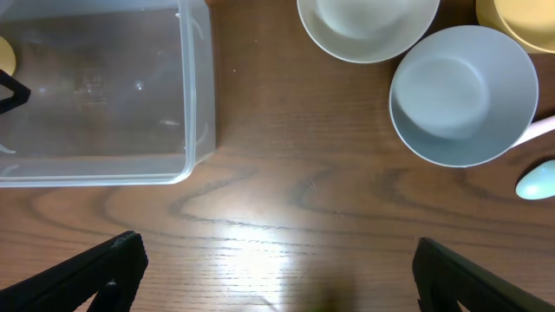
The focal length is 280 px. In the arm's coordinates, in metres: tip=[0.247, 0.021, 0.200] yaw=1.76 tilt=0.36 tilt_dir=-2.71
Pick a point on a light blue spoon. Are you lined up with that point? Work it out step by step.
Light blue spoon: pixel (542, 177)
Where the gripper would land: (293, 170)
Gap right in the picture ≈ 0.243 m
Gap up in the picture ≈ -0.002 m
Picture right, in the arm's axes = (cos(yaw), sin(yaw)) = (cos(1.76), sin(1.76)) = (-0.188, 0.982)
Picture up, in the arm's axes = (-sin(yaw), cos(yaw)) = (-0.982, -0.188)
Move = gap right × picture right + gap up × picture up = 0.243 × (-0.188, 0.982) + (-0.002) × (-0.982, -0.188) = (-0.044, 0.239) m
Target = tip + move = (0.247, 0.021) + (-0.044, 0.239) = (0.203, 0.260) m
Distance to move = √((-0.044)² + 0.239²) = 0.243 m
Lined up (within 0.02 m)? 0.243 ≥ 0.02, so no
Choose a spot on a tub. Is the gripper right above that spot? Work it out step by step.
Tub: pixel (96, 96)
Where the gripper would land: (293, 170)
Gap right in the picture ≈ -0.224 m
Gap up in the picture ≈ 0.082 m
Picture right, in the arm's axes = (cos(yaw), sin(yaw)) = (cos(1.76), sin(1.76)) = (-0.188, 0.982)
Picture up, in the arm's axes = (-sin(yaw), cos(yaw)) = (-0.982, -0.188)
Move = gap right × picture right + gap up × picture up = -0.224 × (-0.188, 0.982) + 0.082 × (-0.982, -0.188) = (-0.038, -0.235) m
Target = tip + move = (0.247, 0.021) + (-0.038, -0.235) = (0.209, -0.214) m
Distance to move = √((-0.038)² + (-0.235)²) = 0.238 m
Lined up (within 0.02 m)? 0.238 ≥ 0.02, so no
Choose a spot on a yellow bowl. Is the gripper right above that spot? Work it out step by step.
Yellow bowl: pixel (520, 22)
Where the gripper would land: (293, 170)
Gap right in the picture ≈ 0.216 m
Gap up in the picture ≈ 0.147 m
Picture right, in the arm's axes = (cos(yaw), sin(yaw)) = (cos(1.76), sin(1.76)) = (-0.188, 0.982)
Picture up, in the arm's axes = (-sin(yaw), cos(yaw)) = (-0.982, -0.188)
Move = gap right × picture right + gap up × picture up = 0.216 × (-0.188, 0.982) + 0.147 × (-0.982, -0.188) = (-0.185, 0.184) m
Target = tip + move = (0.247, 0.021) + (-0.185, 0.184) = (0.062, 0.205) m
Distance to move = √((-0.185)² + 0.184²) = 0.261 m
Lined up (within 0.02 m)? 0.261 ≥ 0.02, so no
